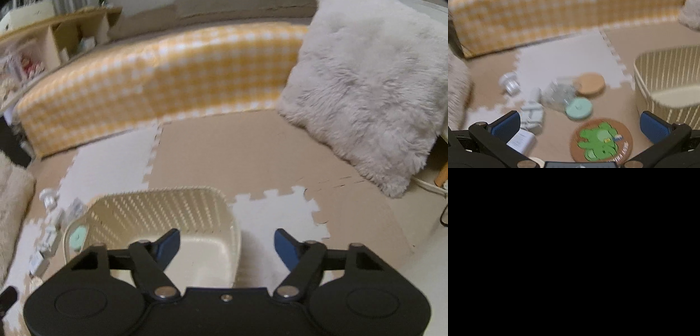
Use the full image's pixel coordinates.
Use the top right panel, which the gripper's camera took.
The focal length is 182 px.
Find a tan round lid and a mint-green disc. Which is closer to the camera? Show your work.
Tan round lid: pixel (590, 84), depth ≈ 37.7 cm
Mint-green disc: pixel (578, 108), depth ≈ 33.0 cm
Comparison: 33.0 < 37.7
Closer to the camera: mint-green disc
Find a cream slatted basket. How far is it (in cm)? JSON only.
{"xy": [687, 63], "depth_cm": 30.9}
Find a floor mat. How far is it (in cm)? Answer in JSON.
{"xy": [561, 60], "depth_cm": 50.3}
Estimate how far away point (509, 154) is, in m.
0.067
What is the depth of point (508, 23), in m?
0.561
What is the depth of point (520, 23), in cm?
56.9
